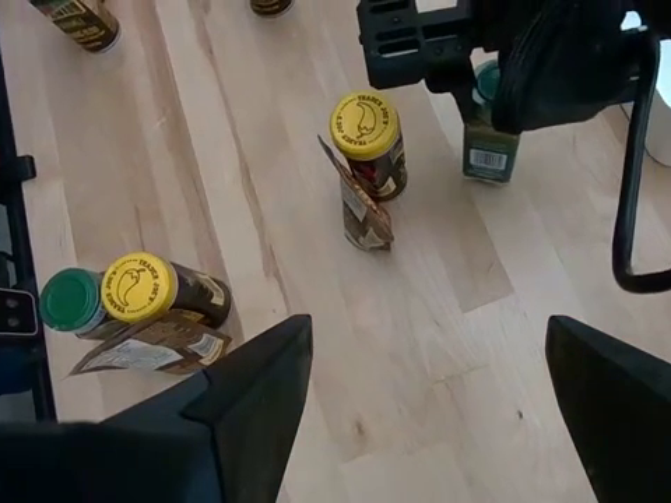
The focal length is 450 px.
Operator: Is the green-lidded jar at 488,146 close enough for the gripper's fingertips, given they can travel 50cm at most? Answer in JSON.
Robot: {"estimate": true}
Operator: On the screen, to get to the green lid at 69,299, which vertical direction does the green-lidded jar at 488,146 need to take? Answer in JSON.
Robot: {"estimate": "down"}
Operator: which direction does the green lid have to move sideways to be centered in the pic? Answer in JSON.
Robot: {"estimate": "right"}
